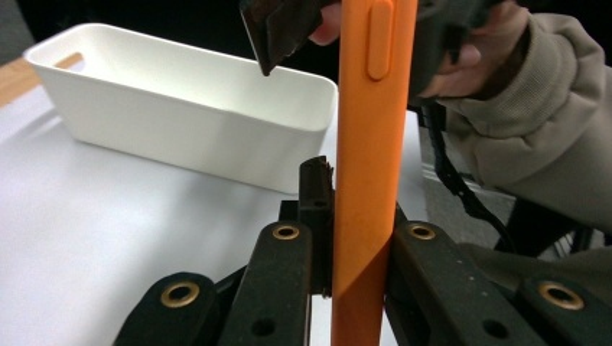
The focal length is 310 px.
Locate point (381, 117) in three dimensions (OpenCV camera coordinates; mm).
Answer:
(16, -12, 66)

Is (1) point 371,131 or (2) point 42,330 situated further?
(2) point 42,330

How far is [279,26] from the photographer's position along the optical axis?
0.099 metres

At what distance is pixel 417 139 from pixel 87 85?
0.398m

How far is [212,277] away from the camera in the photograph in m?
0.257

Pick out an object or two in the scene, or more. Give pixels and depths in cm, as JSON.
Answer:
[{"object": "case", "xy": [370, 180], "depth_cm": 7.1}]

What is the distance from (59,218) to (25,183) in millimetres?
58

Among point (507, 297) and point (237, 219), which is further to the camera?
point (237, 219)

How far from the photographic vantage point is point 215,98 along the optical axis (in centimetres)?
35.9

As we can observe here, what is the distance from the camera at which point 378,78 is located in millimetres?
63

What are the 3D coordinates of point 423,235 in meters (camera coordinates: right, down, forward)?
(0.028, 0.015, 0.074)

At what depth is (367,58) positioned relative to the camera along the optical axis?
63 millimetres

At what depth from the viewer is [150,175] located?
0.321 metres

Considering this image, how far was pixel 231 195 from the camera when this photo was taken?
321 mm

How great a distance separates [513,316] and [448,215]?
1379mm

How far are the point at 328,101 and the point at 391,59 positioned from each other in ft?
0.897

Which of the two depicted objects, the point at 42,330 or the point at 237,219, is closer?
the point at 42,330

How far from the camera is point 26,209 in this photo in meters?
0.271
